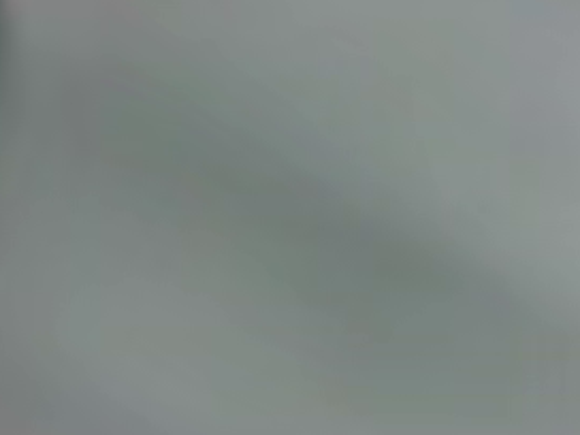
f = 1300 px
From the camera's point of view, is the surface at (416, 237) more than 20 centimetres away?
yes
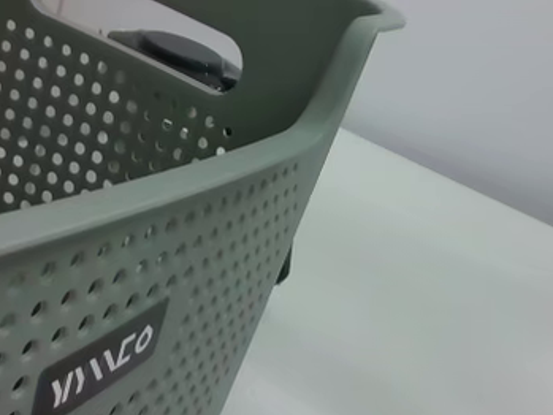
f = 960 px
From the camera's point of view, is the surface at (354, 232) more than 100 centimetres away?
no
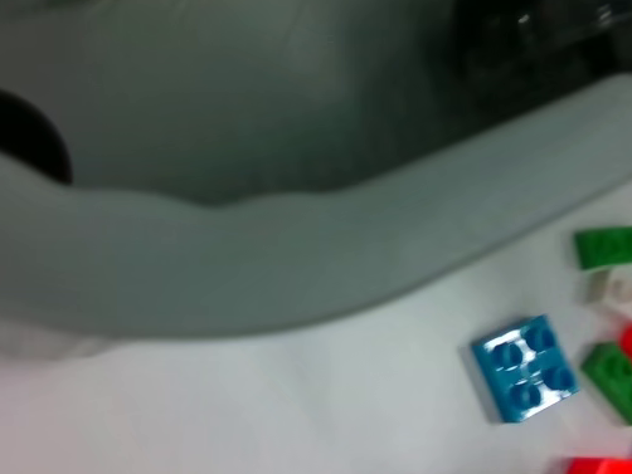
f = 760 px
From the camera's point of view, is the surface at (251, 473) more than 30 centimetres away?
no
